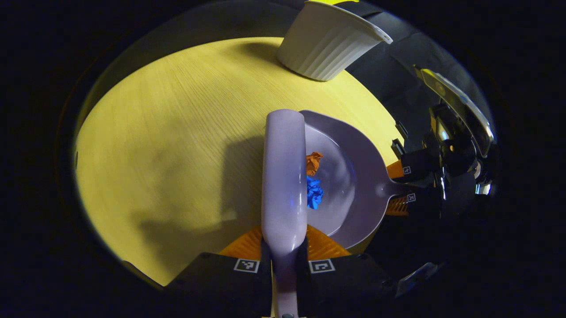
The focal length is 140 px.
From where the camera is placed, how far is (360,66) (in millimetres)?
552

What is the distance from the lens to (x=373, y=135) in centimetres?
29.8

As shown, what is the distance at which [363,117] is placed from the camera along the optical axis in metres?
0.302

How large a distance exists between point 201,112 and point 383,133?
1.458 ft

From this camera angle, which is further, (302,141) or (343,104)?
(343,104)

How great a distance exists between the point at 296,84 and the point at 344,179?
212 mm

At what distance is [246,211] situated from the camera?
143 millimetres

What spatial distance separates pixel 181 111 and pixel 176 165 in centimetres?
8.2

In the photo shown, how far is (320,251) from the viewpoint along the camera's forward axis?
81 millimetres

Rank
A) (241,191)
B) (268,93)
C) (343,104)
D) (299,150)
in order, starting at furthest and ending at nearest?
(343,104), (268,93), (241,191), (299,150)

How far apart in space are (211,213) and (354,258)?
140 mm

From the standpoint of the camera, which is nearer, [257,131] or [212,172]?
[212,172]

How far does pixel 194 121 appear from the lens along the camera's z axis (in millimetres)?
145

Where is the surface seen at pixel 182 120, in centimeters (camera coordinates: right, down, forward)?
(-12.7, -6.0, 13.8)

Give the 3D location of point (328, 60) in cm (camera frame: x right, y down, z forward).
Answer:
(8.7, -22.0, 19.2)

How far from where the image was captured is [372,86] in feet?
2.147

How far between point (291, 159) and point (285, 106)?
5.21 inches

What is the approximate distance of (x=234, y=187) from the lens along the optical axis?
147 mm

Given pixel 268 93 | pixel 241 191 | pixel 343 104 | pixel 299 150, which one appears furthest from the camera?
pixel 343 104

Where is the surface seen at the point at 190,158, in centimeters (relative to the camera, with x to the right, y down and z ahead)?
(-10.2, -0.5, 13.3)

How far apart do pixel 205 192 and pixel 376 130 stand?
402mm

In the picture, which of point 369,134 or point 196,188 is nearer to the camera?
point 196,188

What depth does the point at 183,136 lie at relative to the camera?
0.135 m
